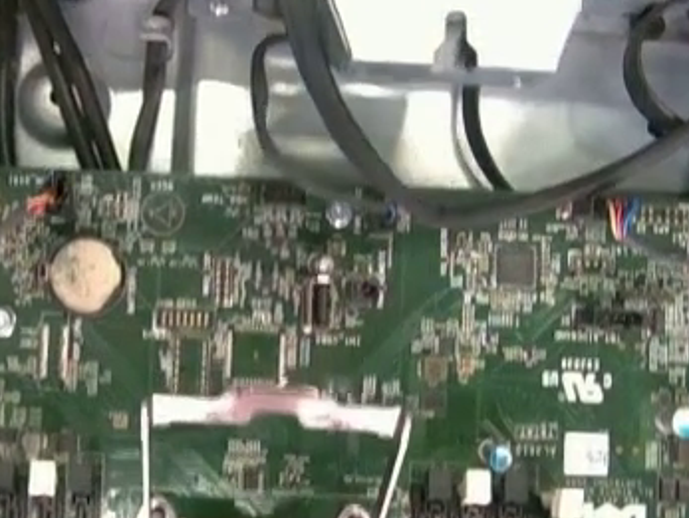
- I need the actual distance from the raised cpu cover near (276,411) to the surface at (578,354), not the on-screen one. [inches] A rough figure will do.
- 4 inches
- Estimate depth: the raised cpu cover near (276,411). [inches] A rough figure will do.
- 9 inches
- Need depth of the surface at (644,320) from the camera. [inches] A rough figure will do.
- 9 inches
- Guess how far the surface at (551,106) is from the lens. [inches] A rough figure will do.
- 10 inches
- Tell me the distance from the viewpoint to the surface at (92,106). [inches] A rough figure will do.
- 9 inches
- Camera distance of the surface at (257,187)? [inches] A rough figure will do.
- 9 inches
- distance from the surface at (84,350) to the surface at (644,320)? [inches] A rough figure will do.
- 6 inches
- Quick one: depth of the surface at (578,354)? [inches] A rough figure will do.
- 9 inches
